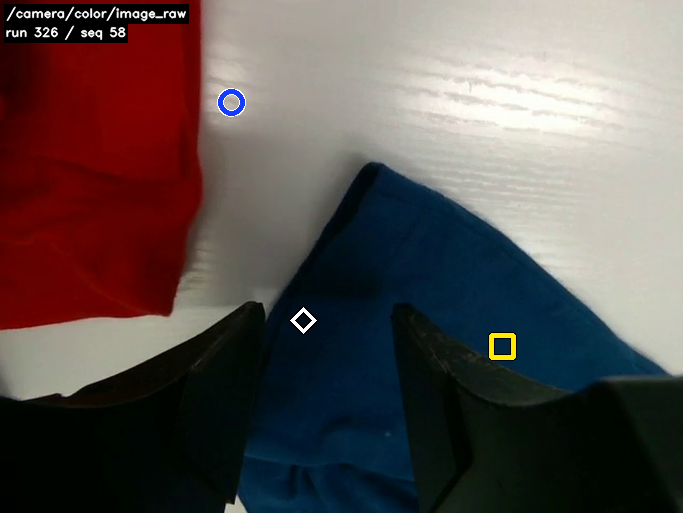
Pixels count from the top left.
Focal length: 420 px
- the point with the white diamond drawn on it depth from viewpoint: 15.9 cm.
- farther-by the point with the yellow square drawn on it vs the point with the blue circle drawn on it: 5.2 cm.
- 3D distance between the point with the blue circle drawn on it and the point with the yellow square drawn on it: 14.1 cm.
